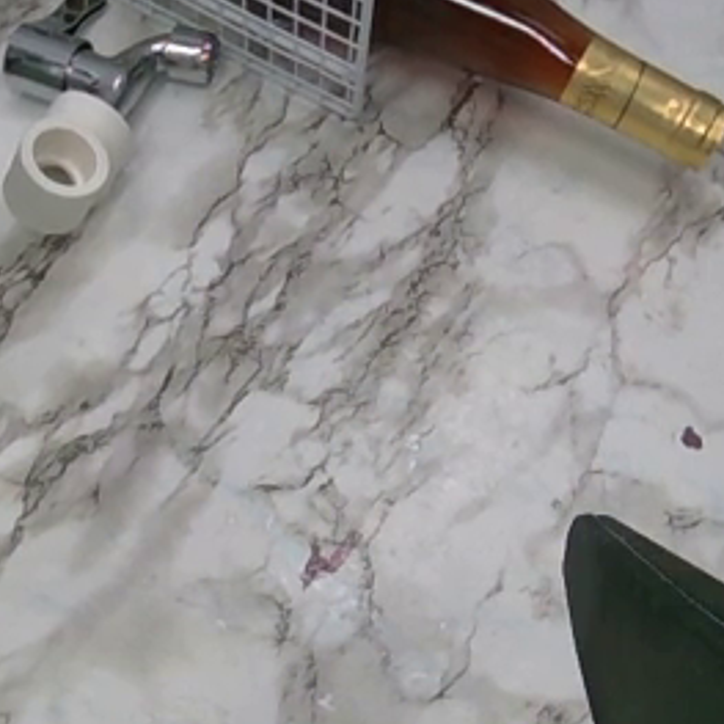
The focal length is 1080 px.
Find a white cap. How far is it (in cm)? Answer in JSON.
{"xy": [75, 150], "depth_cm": 40.8}
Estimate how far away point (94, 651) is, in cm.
37.8
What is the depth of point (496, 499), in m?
0.40
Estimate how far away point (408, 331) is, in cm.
42.9
